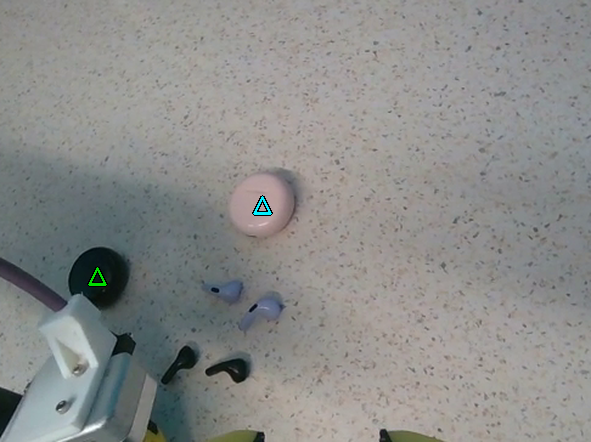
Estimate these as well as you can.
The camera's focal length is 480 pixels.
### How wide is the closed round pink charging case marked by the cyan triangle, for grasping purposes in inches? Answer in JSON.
{"value_in": 1.9}

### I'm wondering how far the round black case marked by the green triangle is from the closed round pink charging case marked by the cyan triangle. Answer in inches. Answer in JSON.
{"value_in": 5.6}

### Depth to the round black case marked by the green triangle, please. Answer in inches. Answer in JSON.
{"value_in": 14.5}

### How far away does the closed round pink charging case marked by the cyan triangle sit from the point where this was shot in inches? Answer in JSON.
{"value_in": 13.3}

